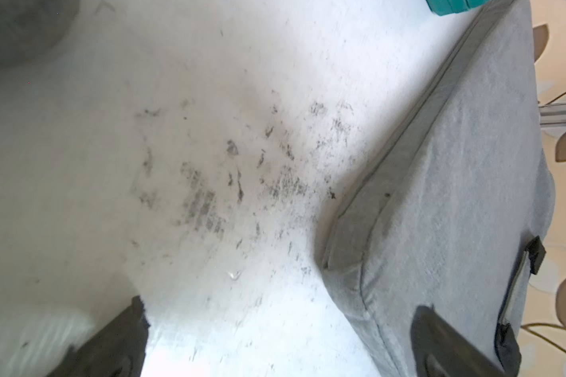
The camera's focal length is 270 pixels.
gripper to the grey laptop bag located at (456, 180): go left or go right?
right
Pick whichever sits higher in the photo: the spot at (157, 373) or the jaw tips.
the jaw tips
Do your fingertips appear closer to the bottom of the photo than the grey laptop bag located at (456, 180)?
yes
